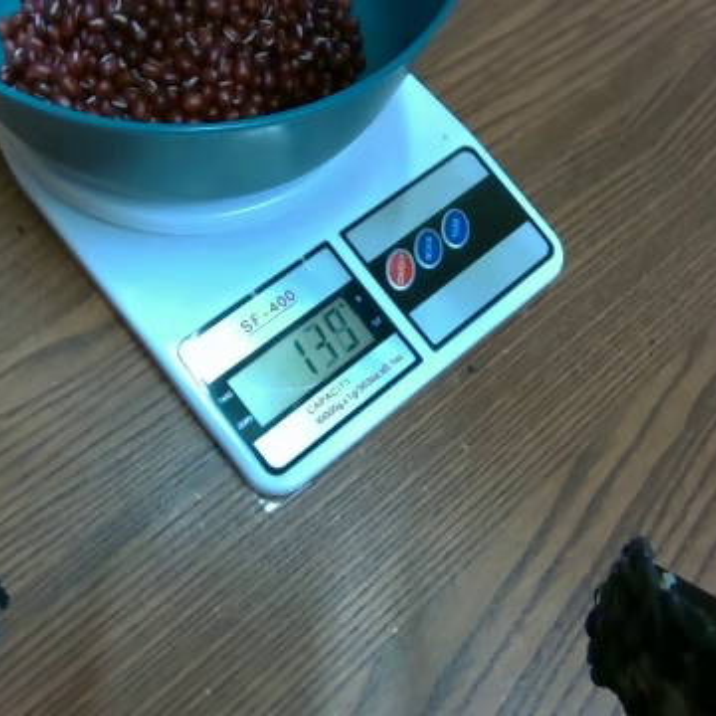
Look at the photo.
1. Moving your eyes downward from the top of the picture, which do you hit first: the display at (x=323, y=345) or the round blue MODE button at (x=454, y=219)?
The round blue MODE button.
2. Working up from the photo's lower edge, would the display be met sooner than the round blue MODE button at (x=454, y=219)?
Yes.
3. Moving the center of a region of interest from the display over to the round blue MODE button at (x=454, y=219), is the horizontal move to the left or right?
Right.
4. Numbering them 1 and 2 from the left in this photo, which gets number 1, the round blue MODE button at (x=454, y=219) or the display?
The display.
